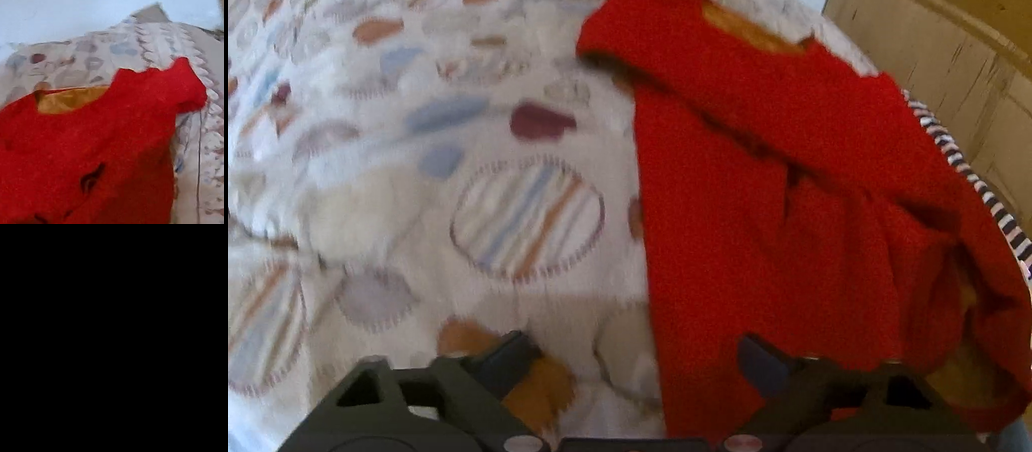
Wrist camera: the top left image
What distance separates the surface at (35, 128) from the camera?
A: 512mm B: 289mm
A: 512mm
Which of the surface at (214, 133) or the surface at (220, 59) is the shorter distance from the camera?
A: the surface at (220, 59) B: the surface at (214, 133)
B: the surface at (214, 133)
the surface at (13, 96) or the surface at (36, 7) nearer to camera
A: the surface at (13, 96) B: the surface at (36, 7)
A: the surface at (13, 96)
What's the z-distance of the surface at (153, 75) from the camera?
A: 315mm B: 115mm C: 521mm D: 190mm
C: 521mm
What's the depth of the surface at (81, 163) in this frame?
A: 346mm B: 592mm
A: 346mm
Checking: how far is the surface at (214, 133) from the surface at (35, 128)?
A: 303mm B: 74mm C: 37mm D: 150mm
A: 303mm
